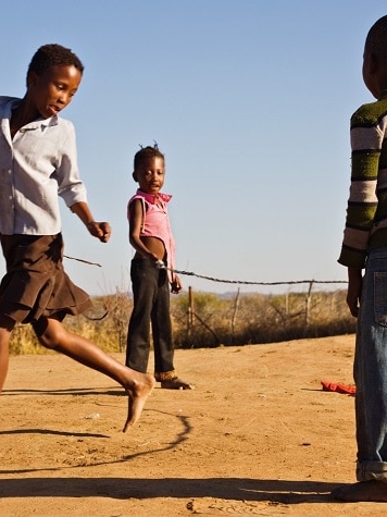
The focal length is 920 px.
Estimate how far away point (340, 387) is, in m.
7.803
